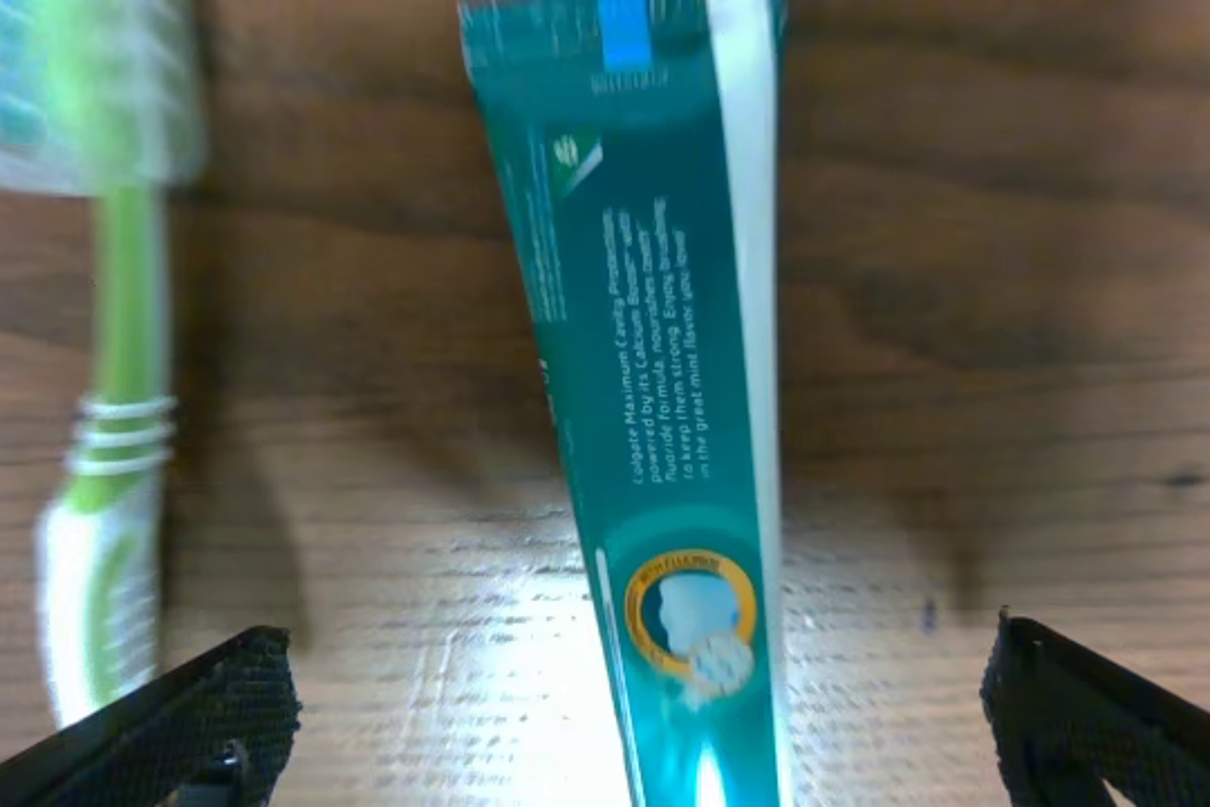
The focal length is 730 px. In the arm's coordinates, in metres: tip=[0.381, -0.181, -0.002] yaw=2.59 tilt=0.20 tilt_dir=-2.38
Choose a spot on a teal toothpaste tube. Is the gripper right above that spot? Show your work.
Teal toothpaste tube: pixel (624, 86)
Going straight down, the gripper lands at: (618, 663)
Offset right in the picture ≈ -0.001 m
Offset up in the picture ≈ 0.068 m
Picture right, in the arm's axes = (cos(yaw), sin(yaw)) = (cos(2.59), sin(2.59)) = (-0.852, 0.524)
Picture up, in the arm's axes = (-sin(yaw), cos(yaw)) = (-0.524, -0.852)
Move = offset right · picture right + offset up · picture up = -0.001 · (-0.852, 0.524) + 0.068 · (-0.524, -0.852) = (-0.035, -0.058) m
Target = tip + move = (0.381, -0.181) + (-0.035, -0.058) = (0.346, -0.239) m
Length of the move = √((-0.035)² + (-0.058)²) = 0.068 m
Lined up (within 0.02 m)? 0.068 ≥ 0.02, so no
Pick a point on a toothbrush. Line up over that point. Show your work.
Toothbrush: pixel (115, 45)
Going straight down, the gripper lands at: (618, 663)
Offset right in the picture ≈ -0.048 m
Offset up in the picture ≈ 0.071 m
Picture right, in the arm's axes = (cos(yaw), sin(yaw)) = (cos(2.59), sin(2.59)) = (-0.852, 0.524)
Picture up, in the arm's axes = (-sin(yaw), cos(yaw)) = (-0.524, -0.852)
Move = offset right · picture right + offset up · picture up = -0.048 · (-0.852, 0.524) + 0.071 · (-0.524, -0.852) = (0.004, -0.086) m
Target = tip + move = (0.381, -0.181) + (0.004, -0.086) = (0.385, -0.267) m
Length of the move = √(0.004² + (-0.086)²) = 0.086 m
Lined up to begin with (within 0.02 m)? 0.086 ≥ 0.02, so no
